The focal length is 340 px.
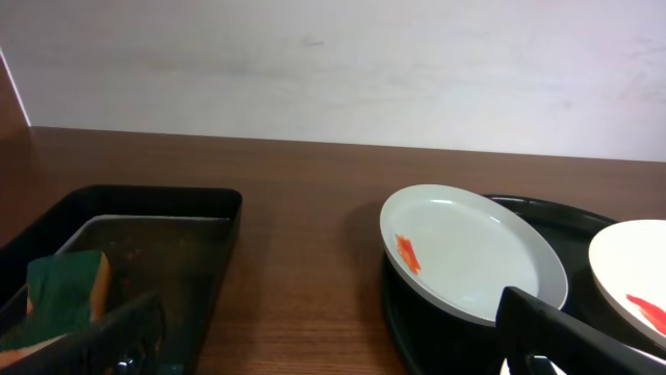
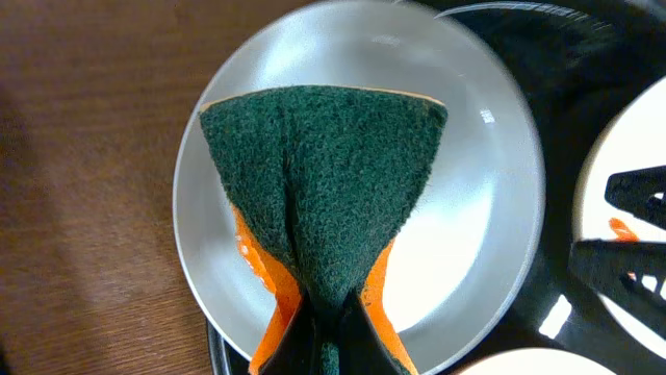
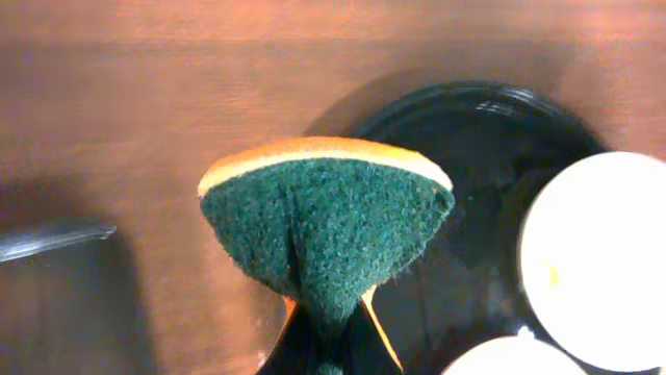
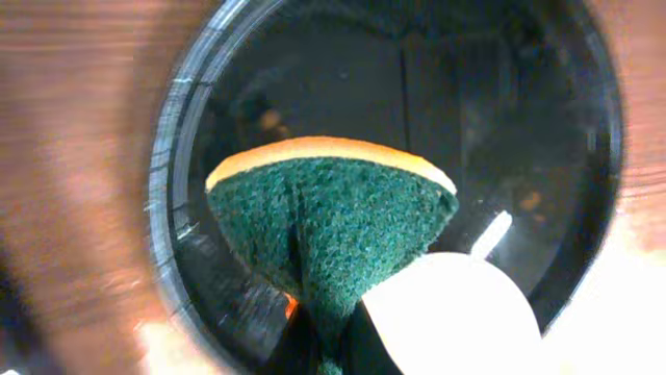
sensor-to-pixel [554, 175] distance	28.4 cm
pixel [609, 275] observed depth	32.7 cm
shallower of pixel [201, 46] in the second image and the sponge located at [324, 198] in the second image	The sponge located at [324, 198] in the second image
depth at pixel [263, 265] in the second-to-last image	8.2 cm
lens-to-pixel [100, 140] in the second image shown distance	17.9 cm
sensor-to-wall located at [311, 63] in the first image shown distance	56.0 cm
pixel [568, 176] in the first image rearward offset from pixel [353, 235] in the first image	16.7 cm
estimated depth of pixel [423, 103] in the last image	24.3 cm
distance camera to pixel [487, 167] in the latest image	26.7 cm
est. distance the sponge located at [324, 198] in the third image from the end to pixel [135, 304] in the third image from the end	15.5 cm
